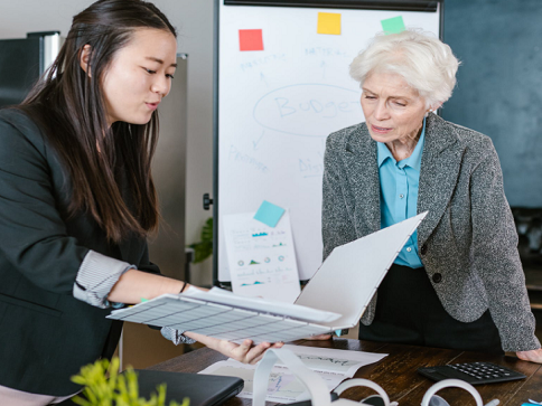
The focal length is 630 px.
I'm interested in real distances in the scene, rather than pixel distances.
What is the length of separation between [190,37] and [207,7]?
0.31 metres

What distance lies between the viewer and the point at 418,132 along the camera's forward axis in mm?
1723

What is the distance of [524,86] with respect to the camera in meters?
5.34

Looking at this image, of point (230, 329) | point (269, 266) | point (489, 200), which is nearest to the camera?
point (230, 329)

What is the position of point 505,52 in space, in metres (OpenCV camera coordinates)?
(1.98, -1.28, 5.39)

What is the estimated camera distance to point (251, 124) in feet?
7.96

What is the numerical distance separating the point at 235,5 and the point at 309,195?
2.54 feet

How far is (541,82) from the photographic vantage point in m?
5.29

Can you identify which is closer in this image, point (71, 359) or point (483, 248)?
point (71, 359)

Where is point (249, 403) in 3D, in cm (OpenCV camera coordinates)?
(-4, 34, 108)

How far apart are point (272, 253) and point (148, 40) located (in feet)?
4.26

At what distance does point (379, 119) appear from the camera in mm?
1593

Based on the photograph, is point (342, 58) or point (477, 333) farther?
point (342, 58)

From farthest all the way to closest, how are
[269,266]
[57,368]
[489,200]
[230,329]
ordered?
[269,266]
[489,200]
[57,368]
[230,329]

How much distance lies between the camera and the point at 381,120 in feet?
5.24

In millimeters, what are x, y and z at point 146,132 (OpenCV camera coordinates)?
(-274, -155, 1386)

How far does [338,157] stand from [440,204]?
0.30 metres

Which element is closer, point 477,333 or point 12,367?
point 12,367

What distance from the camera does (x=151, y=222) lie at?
4.41ft

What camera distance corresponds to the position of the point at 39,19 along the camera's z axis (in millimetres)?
3563

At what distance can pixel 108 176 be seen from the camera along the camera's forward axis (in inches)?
46.5

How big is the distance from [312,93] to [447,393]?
5.10 feet

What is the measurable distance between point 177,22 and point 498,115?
2.81m
